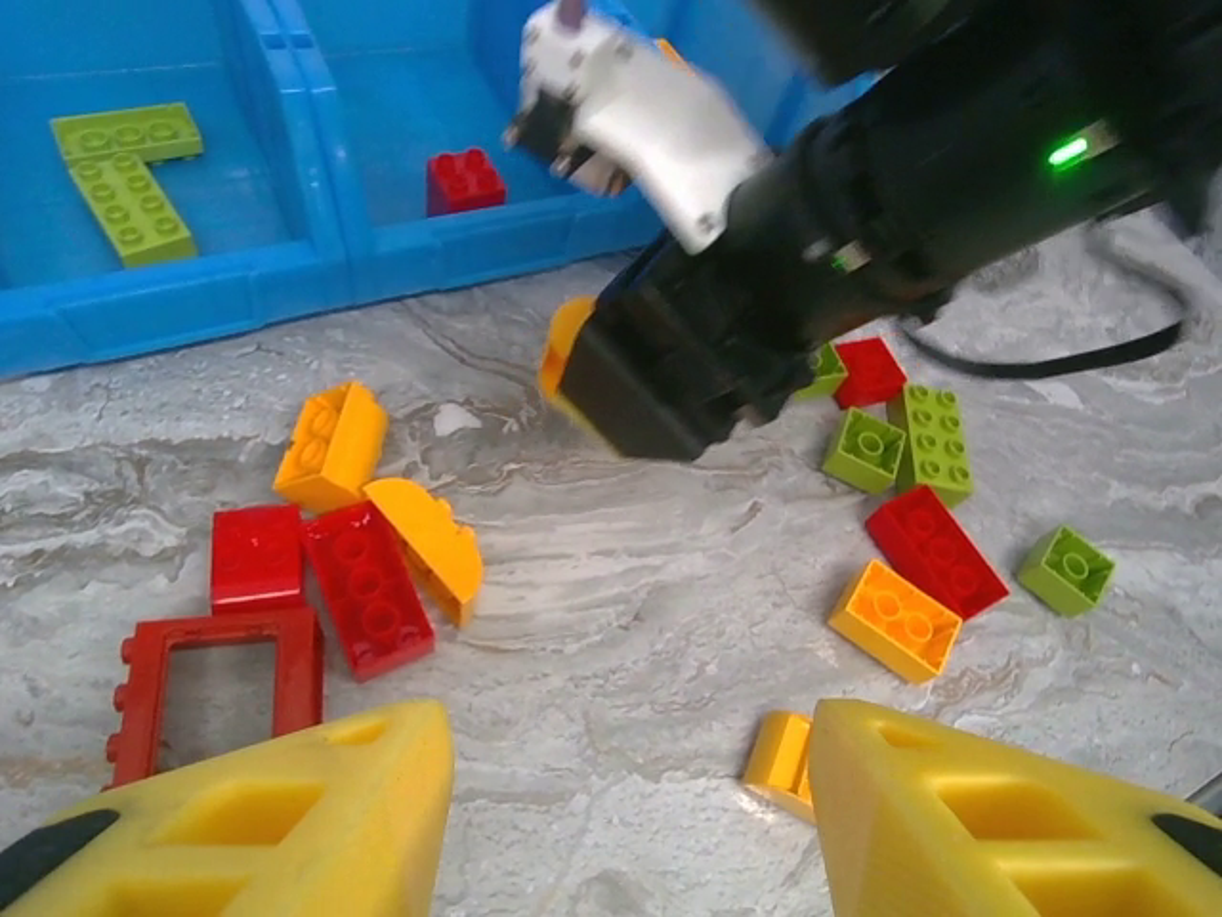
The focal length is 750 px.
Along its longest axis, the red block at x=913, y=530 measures 6.3 centimeters.
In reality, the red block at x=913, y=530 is 3.5 centimeters wide.
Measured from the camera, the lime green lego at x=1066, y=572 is 36.1 centimeters away.
